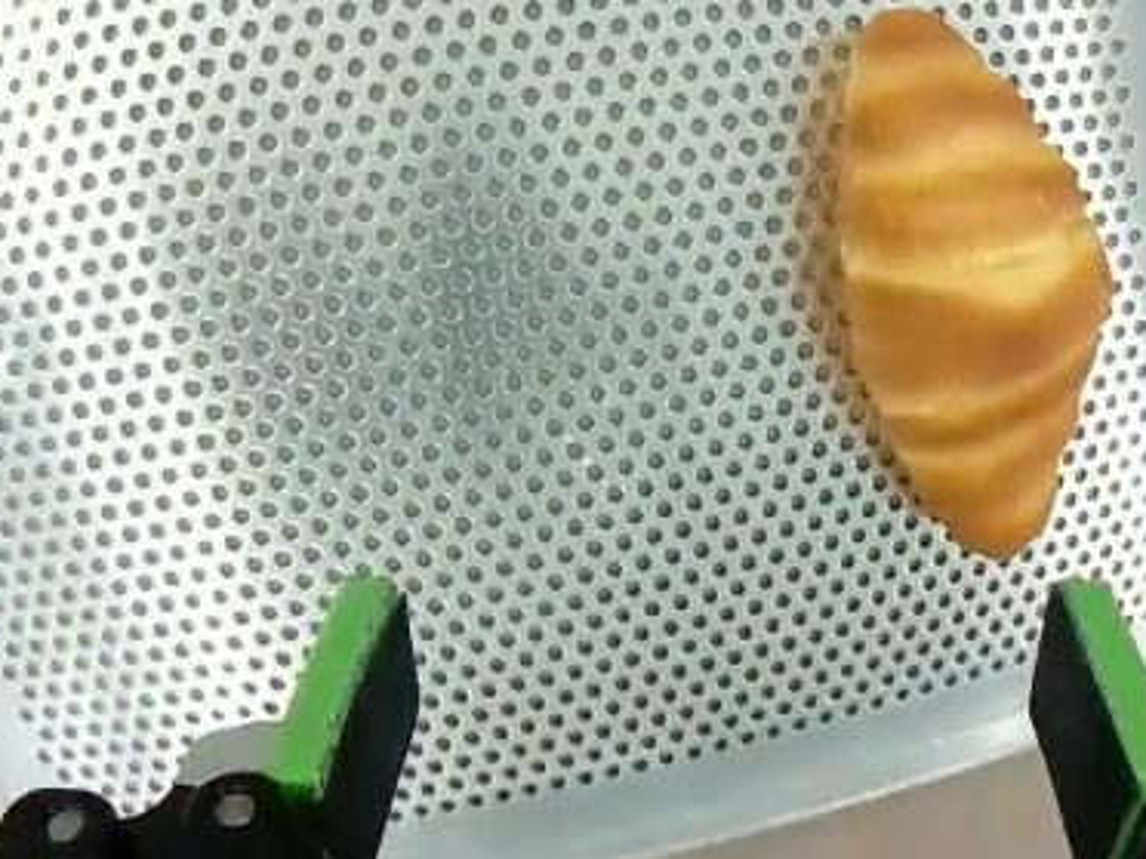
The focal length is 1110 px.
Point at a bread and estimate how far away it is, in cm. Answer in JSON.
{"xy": [965, 272], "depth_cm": 24.9}
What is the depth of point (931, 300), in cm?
25.2
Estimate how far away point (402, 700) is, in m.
0.12
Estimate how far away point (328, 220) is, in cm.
26.2
